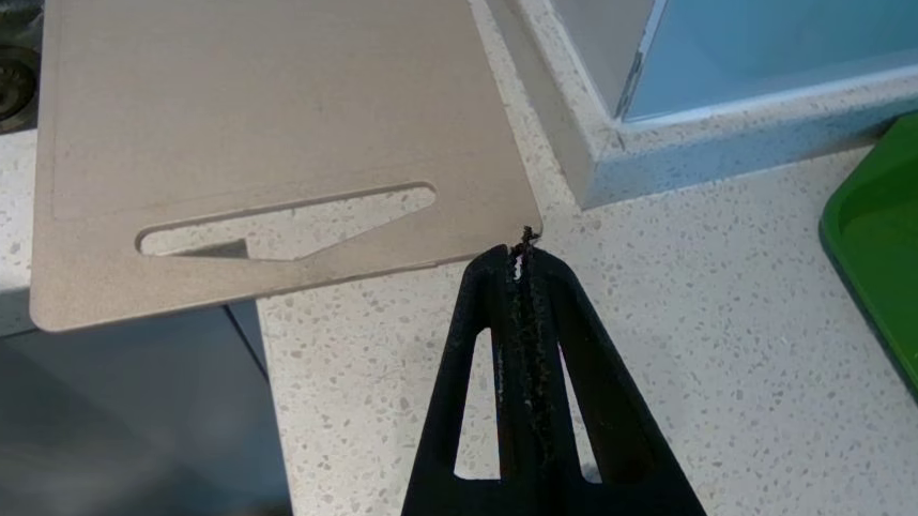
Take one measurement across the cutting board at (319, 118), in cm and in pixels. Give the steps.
Actual size: about 25.7 cm
Opposite edges: (40, 118), (506, 118)
Apparent size = 506 - 40 = 466 px
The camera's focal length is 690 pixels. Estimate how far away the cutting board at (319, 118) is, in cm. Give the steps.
Depth = focal length * actual size / apparent size = 690 * 25.7 / 466 = 38.1 cm
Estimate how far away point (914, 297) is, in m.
0.342
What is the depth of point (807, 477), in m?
0.301
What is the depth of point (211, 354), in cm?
47.8
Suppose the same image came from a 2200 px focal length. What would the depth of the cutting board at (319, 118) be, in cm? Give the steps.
Depth = focal length * actual size / apparent size = 2200 * 25.7 / 466 = 121.3 cm
